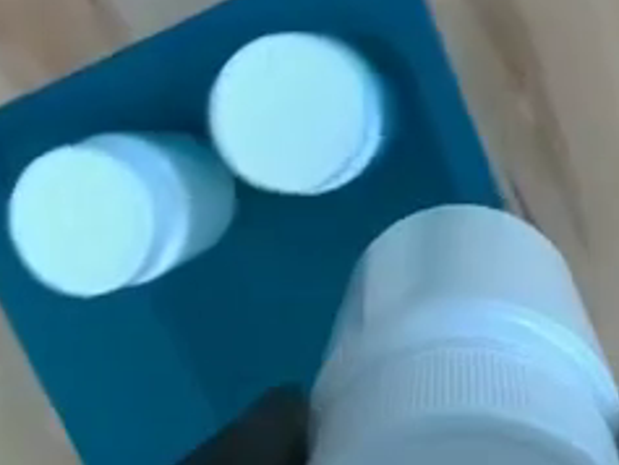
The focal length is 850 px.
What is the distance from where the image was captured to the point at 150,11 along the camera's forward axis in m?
0.271

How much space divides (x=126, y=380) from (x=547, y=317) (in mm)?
178

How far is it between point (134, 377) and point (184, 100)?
83mm

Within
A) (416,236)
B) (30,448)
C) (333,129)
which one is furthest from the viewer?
(30,448)

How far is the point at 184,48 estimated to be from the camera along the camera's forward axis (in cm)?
20.8

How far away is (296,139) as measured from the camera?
196mm

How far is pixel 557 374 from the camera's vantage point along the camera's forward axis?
0.282ft

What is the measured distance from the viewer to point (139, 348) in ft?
0.874

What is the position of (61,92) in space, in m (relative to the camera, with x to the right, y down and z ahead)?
(-0.059, -0.033, 0.214)

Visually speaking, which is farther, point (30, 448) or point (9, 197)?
point (30, 448)

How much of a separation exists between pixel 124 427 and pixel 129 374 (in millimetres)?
19

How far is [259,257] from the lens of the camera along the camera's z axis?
0.896ft

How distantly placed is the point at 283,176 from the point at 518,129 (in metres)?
0.093

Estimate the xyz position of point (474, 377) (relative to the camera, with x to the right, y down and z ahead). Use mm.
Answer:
(16, 14, 81)

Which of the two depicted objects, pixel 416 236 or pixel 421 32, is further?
pixel 421 32

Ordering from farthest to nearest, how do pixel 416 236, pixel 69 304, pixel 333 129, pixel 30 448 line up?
pixel 30 448 → pixel 69 304 → pixel 333 129 → pixel 416 236

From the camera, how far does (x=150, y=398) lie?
260mm

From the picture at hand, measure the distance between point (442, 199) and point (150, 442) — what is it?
11.3 cm

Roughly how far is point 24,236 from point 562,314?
5.73 inches

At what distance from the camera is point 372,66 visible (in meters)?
0.203

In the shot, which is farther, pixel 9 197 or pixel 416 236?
pixel 9 197

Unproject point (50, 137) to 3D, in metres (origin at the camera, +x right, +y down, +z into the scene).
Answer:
(-0.065, -0.024, 0.225)

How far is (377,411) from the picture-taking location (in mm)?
81
